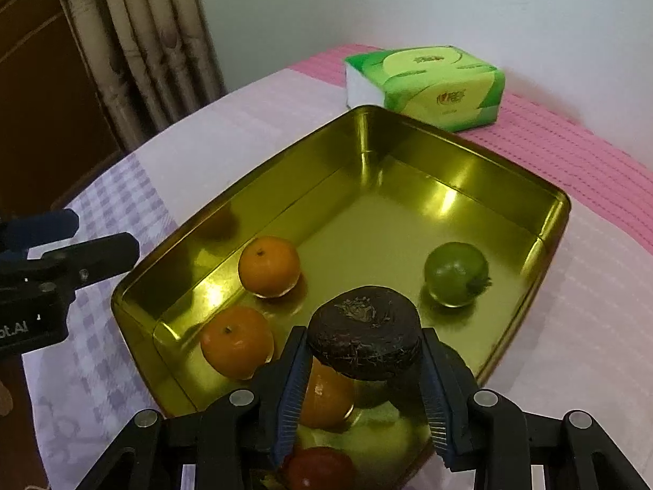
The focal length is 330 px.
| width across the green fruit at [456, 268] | 3.6 centimeters |
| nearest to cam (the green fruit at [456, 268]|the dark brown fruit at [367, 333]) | The dark brown fruit |
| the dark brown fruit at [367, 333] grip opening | 3.8 centimeters |
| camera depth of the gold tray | 25.0 centimeters |
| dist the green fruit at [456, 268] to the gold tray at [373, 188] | 10.6 centimeters |
